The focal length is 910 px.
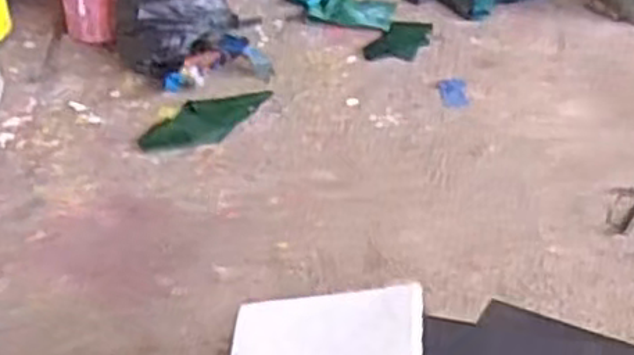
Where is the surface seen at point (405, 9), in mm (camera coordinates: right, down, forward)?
(138, -263, 1411)

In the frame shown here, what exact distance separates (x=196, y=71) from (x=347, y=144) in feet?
0.79

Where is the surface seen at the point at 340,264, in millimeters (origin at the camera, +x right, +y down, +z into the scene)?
(26, 95, 1015)

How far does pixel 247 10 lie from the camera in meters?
1.44

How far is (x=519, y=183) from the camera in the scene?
3.597 feet

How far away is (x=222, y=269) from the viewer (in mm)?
1009

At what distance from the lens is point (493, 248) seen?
1.02 m

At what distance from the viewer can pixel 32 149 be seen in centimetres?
118.2

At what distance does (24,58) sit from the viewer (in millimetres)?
1333

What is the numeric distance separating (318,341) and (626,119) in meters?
0.71

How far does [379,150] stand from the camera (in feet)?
3.80

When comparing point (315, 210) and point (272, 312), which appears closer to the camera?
point (272, 312)

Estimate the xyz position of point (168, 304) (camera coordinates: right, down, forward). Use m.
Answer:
(-0.159, 0.135, 0.980)

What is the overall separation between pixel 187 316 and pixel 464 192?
0.36 metres

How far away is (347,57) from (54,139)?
0.43 meters

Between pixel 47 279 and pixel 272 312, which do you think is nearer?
pixel 272 312

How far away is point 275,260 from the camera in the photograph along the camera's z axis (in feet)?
3.34

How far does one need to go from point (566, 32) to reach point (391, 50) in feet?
0.85

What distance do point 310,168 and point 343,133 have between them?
0.270ft

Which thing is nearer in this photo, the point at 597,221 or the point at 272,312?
the point at 272,312

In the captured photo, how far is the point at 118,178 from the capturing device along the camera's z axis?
1.13 metres
